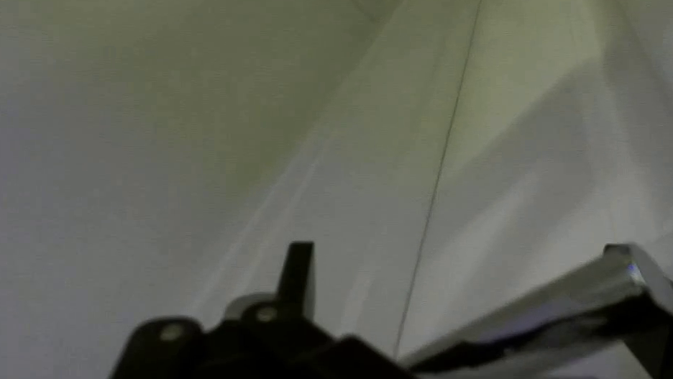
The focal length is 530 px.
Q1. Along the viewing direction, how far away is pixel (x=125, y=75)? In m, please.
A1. Roughly 0.384m from the viewpoint.

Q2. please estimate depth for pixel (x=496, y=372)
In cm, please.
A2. I'd say 13.3cm.

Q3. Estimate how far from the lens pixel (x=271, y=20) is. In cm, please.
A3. Approximately 54.5cm.

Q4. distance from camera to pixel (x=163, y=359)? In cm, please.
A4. Approximately 9.9cm.

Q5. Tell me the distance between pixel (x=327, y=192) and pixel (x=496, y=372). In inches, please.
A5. Around 8.9in, point to point.

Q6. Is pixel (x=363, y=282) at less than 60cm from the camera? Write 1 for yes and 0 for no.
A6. 1

